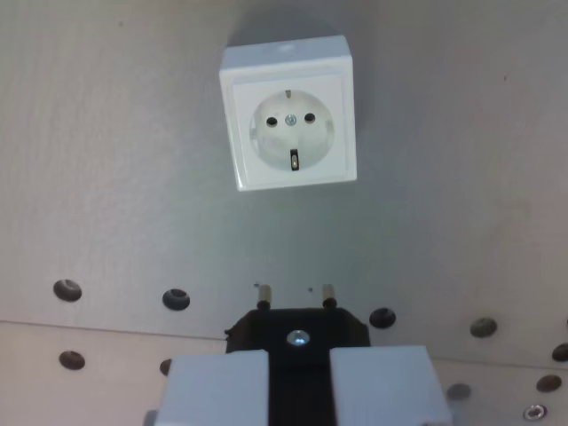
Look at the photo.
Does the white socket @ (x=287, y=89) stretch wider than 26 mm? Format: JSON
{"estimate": true}
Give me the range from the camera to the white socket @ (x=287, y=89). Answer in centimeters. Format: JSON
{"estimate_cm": 24.3}
